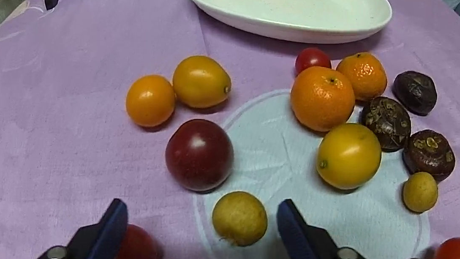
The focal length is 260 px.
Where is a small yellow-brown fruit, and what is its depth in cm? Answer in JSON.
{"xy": [239, 218], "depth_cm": 11.8}
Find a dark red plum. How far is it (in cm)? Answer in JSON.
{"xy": [199, 155], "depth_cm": 13.2}
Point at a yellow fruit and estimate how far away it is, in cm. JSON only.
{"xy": [349, 156], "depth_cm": 12.0}
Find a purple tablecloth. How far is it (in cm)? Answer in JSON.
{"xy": [53, 120], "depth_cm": 19.6}
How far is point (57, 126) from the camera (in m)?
0.192
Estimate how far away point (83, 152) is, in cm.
17.4
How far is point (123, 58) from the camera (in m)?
0.237
